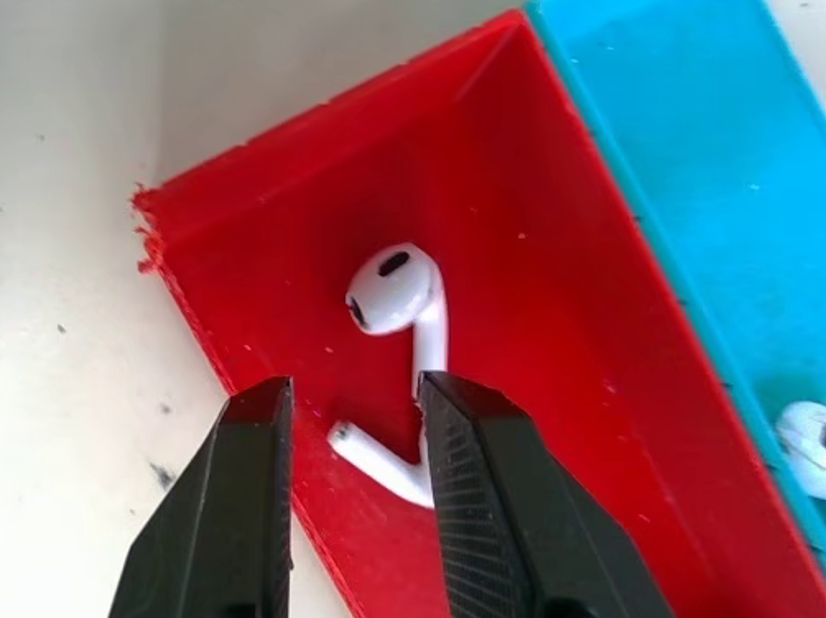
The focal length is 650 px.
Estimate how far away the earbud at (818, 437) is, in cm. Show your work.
Actual size ≈ 2.2 cm
Edges: (818, 405), (818, 497)
Apparent size = 497 - 405 = 92 px
Depth = focal length × actual size / apparent size = 650 × 2.2 / 92 = 15.5 cm
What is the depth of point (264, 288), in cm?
14.0
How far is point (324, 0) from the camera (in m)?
0.14
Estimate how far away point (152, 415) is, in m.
0.14
